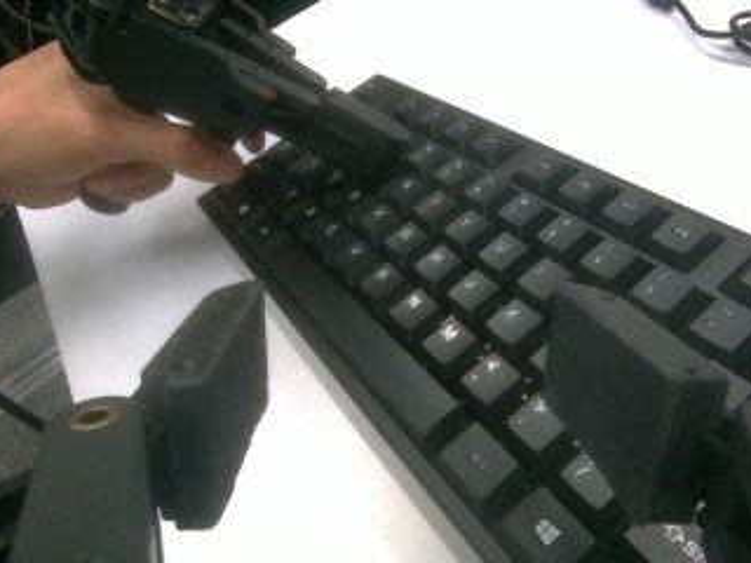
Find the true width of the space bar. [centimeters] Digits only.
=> 1.8
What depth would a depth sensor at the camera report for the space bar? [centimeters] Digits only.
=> 16.0
